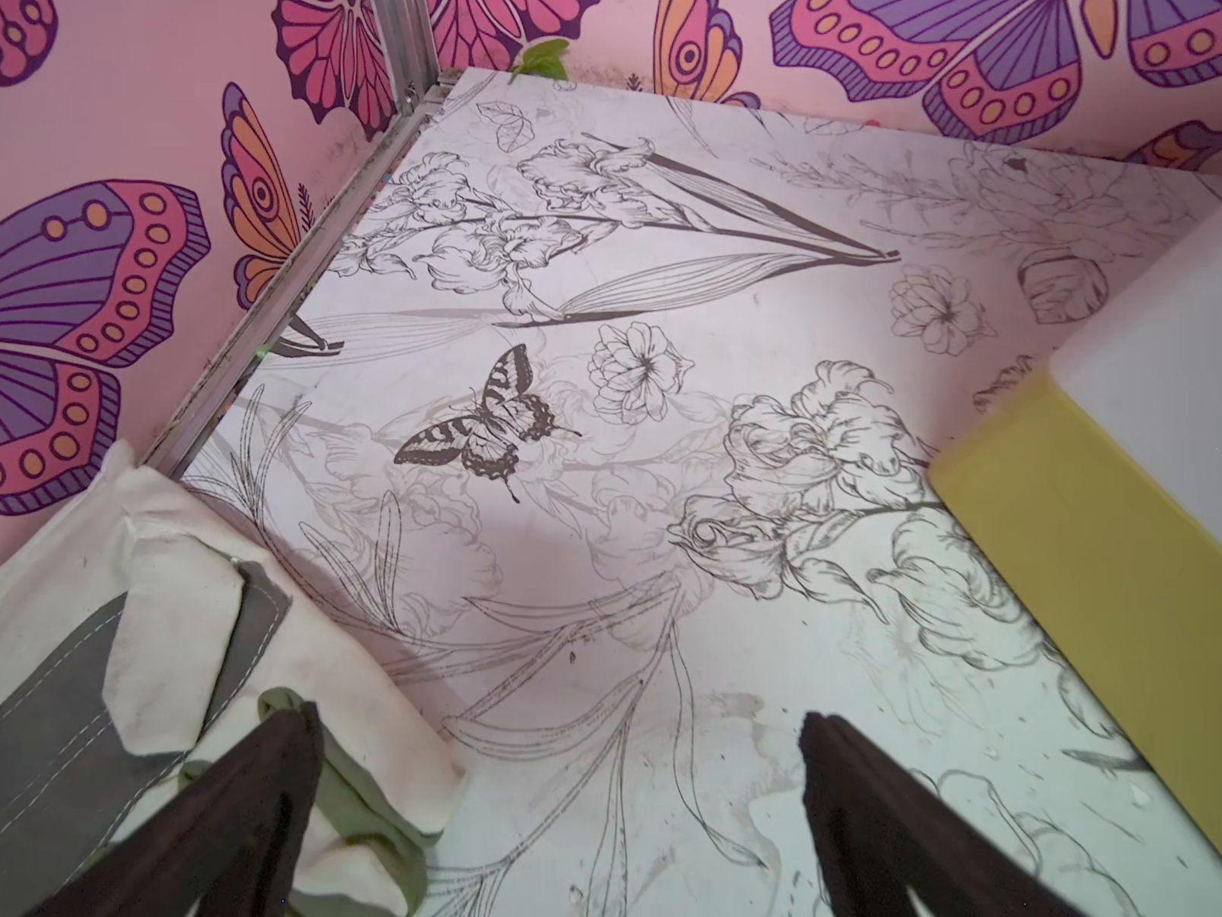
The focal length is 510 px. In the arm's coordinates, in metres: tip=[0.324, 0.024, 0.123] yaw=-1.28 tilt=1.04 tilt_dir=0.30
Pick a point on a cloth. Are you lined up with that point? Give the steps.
Cloth: at (89, 620)
Where the gripper would land if lowered straight down: (567, 769)
Error right in the picture: about -0.200 m
Error up in the picture: about 0.051 m
Picture right, in the arm's axes = (cos(yaw), sin(yaw)) = (cos(-1.28), sin(-1.28)) = (0.287, -0.958)
Picture up, in the arm's axes = (-sin(yaw), cos(yaw)) = (0.958, 0.287)
Move = error right * picture right + error up * picture up = -0.200 * (0.287, -0.958) + 0.051 * (0.958, 0.287) = (-0.009, 0.206) m
New position = tip + move = (0.324, 0.024) + (-0.009, 0.206) = (0.315, 0.230) m
Distance to move = sqrt((-0.009)^2 + 0.206^2) = 0.206 m
Lined up (within 0.02 m)? 0.206 >= 0.02, so no
